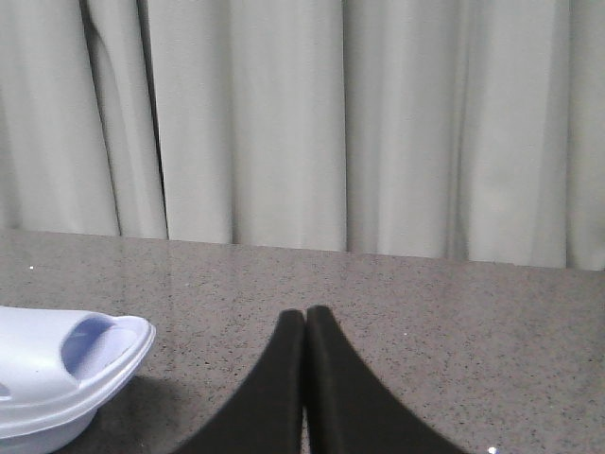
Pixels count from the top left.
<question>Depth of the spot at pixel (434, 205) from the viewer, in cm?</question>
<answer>The estimated depth of the spot at pixel (434, 205) from the camera is 62.8 cm.</answer>
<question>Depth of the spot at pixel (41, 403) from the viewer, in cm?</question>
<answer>The estimated depth of the spot at pixel (41, 403) from the camera is 26.5 cm.</answer>
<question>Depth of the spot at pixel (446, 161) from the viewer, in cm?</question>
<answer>The estimated depth of the spot at pixel (446, 161) from the camera is 61.6 cm.</answer>
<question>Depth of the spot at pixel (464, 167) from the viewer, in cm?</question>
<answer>The estimated depth of the spot at pixel (464, 167) from the camera is 62.5 cm.</answer>
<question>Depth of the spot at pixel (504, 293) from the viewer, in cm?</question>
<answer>The estimated depth of the spot at pixel (504, 293) from the camera is 54.4 cm.</answer>
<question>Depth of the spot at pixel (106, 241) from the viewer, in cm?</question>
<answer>The estimated depth of the spot at pixel (106, 241) from the camera is 67.3 cm.</answer>
